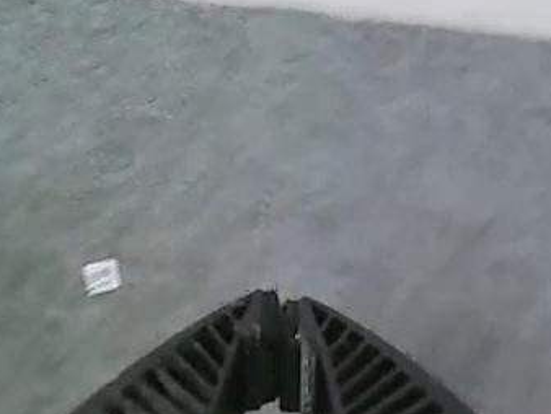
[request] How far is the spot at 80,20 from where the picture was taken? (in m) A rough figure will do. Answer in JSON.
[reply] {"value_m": 0.38}
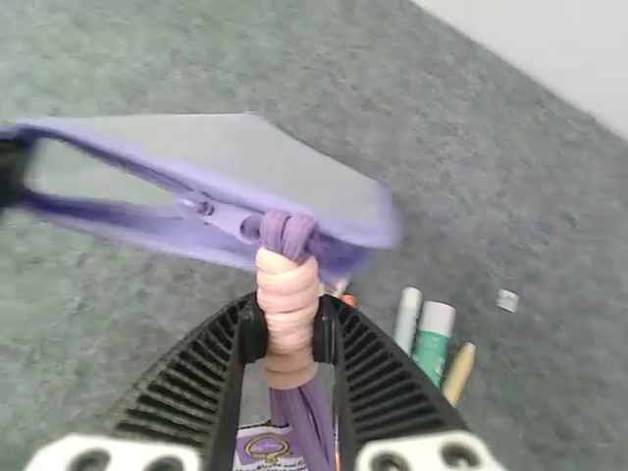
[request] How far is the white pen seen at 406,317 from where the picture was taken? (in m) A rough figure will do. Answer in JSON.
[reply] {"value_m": 0.32}
